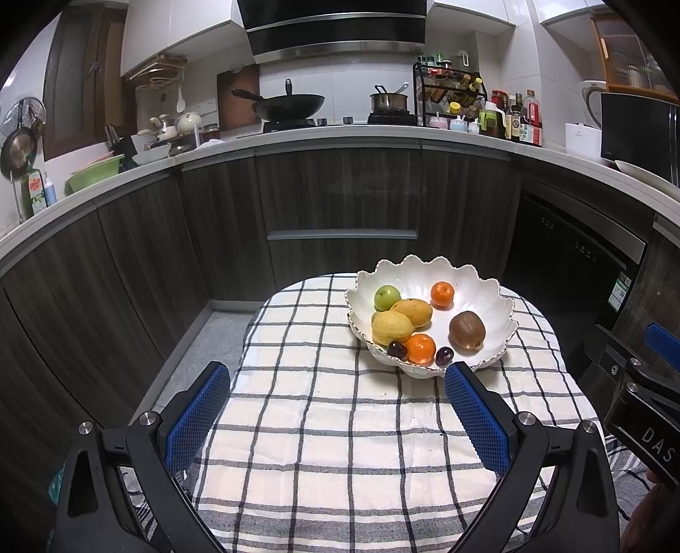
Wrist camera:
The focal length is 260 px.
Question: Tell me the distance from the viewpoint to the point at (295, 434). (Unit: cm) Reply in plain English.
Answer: The range from the camera to the point at (295, 434) is 28.7cm.

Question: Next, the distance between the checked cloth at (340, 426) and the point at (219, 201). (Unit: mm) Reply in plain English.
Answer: The checked cloth at (340, 426) and the point at (219, 201) are 967mm apart.

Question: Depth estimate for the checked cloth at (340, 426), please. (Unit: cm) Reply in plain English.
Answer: The checked cloth at (340, 426) sits 29.8cm from the camera.

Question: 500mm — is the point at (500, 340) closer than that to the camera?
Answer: Yes.

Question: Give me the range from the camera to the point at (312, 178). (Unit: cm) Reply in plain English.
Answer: Seen from the camera, the point at (312, 178) lies at a depth of 87.6cm.

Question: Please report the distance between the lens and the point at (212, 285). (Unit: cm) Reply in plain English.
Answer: From the viewpoint of this photo, the point at (212, 285) is 119.5cm away.

